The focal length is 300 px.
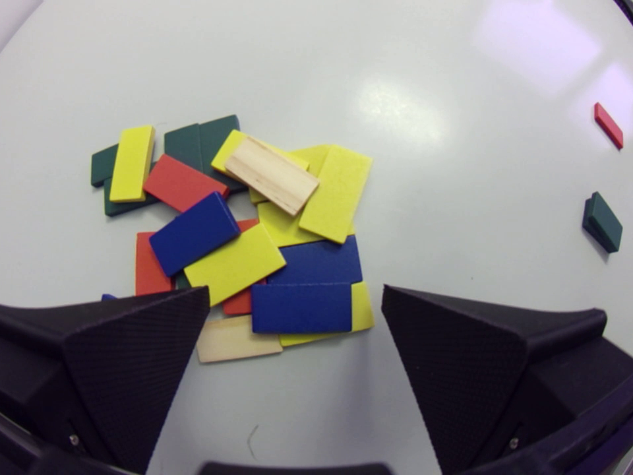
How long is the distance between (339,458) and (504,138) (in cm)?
19.8

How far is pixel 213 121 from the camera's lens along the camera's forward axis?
5.58 inches

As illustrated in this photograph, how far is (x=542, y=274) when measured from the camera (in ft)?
0.446

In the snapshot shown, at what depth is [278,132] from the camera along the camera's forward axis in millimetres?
146

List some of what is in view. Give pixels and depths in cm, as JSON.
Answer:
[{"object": "flat blue brick", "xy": [301, 307], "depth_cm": 12.4}, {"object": "wooden brick", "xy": [272, 174], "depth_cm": 12.6}]

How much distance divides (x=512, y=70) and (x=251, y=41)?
0.602 ft

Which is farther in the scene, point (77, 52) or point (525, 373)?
point (77, 52)

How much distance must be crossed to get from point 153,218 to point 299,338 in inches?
3.71

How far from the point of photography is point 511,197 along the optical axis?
142mm

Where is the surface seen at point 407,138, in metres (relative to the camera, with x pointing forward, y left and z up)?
(0.146, -0.049, 0.051)

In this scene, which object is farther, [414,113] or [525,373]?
[414,113]

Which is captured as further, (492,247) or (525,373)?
(492,247)

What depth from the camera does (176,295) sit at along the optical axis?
85mm

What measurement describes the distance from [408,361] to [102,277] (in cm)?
15.5

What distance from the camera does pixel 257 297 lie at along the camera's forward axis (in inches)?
4.86

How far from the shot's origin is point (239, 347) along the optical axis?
126mm

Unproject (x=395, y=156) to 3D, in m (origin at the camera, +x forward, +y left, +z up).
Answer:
(0.145, -0.040, 0.040)

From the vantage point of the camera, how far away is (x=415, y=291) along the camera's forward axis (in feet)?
0.321
